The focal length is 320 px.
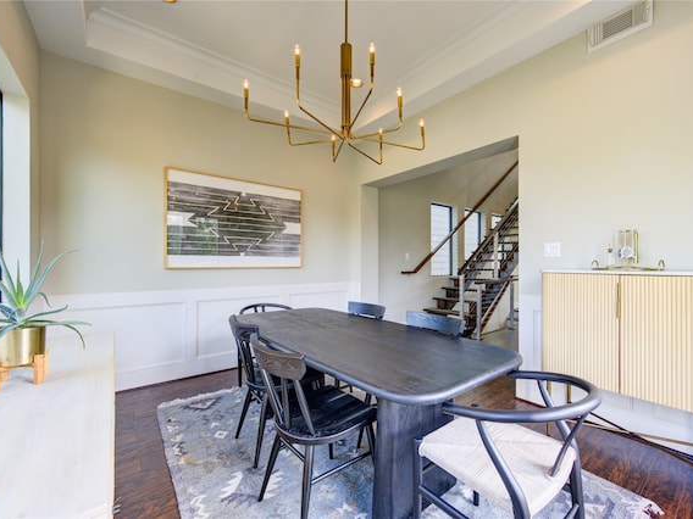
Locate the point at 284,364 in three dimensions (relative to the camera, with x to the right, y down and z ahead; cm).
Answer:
(-25, 43, 134)

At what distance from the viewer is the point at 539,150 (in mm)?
2546

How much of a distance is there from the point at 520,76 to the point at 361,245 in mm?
2508

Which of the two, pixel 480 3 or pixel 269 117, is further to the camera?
pixel 269 117

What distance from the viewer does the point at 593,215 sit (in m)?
2.26

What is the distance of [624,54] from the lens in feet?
6.92

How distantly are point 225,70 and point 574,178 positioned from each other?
3.27m

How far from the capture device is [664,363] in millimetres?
1741

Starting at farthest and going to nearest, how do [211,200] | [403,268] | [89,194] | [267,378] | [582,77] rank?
[403,268] → [211,200] → [89,194] → [582,77] → [267,378]

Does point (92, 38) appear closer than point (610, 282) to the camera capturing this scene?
No

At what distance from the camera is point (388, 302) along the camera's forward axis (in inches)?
194

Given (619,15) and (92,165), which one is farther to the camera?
(92,165)

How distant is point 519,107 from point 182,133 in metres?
3.14

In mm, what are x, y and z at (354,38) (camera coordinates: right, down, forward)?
(75, -1902, 2767)

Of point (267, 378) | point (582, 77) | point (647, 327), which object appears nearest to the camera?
point (267, 378)

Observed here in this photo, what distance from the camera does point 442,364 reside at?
1.36m

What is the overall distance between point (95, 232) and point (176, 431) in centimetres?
182

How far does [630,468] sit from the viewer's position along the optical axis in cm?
179

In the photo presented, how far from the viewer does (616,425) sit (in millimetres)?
2131

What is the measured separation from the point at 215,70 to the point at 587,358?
3.93m

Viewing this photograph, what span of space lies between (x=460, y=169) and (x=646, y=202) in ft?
13.8

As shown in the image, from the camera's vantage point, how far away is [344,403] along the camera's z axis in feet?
5.44

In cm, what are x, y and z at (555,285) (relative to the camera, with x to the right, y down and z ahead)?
(147, 18, 221)
